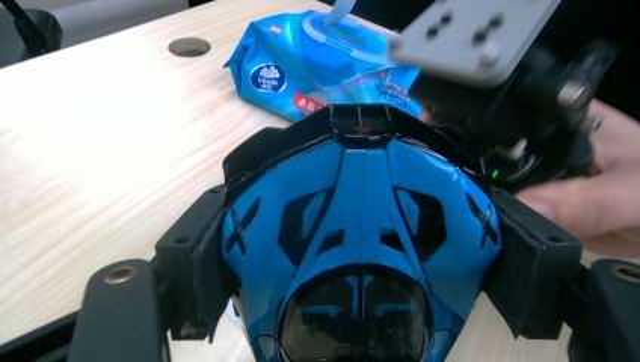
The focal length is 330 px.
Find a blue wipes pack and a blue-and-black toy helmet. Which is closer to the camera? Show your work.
Blue wipes pack: at (305, 64), depth ≈ 29.2 cm
Blue-and-black toy helmet: at (358, 245), depth ≈ 6.8 cm
Compare the depths: 6.8 < 29.2
Closer to the camera: blue-and-black toy helmet
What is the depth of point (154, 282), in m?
0.062
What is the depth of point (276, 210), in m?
0.068
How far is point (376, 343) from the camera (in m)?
0.073
